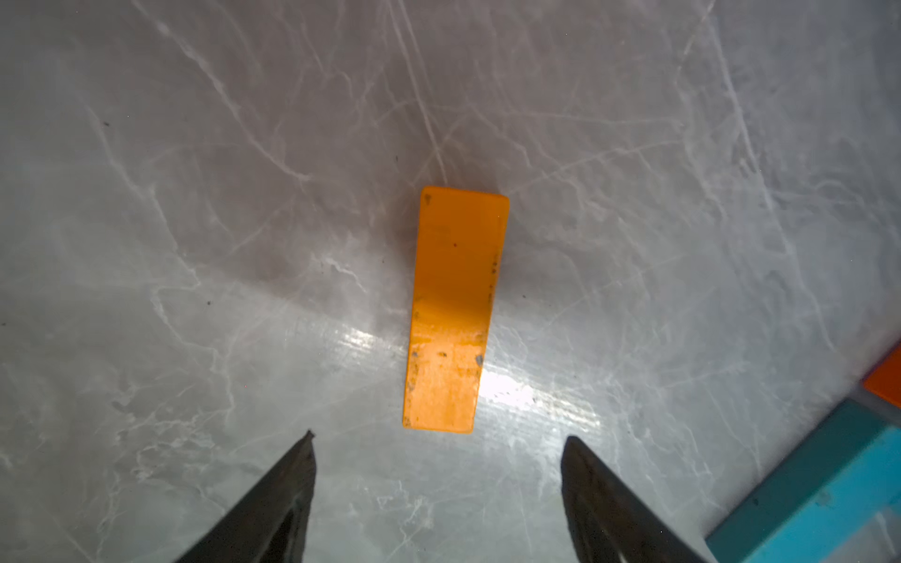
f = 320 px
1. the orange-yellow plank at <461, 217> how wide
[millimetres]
27
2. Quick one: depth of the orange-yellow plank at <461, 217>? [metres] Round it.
0.10
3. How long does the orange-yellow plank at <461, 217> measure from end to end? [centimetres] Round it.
9
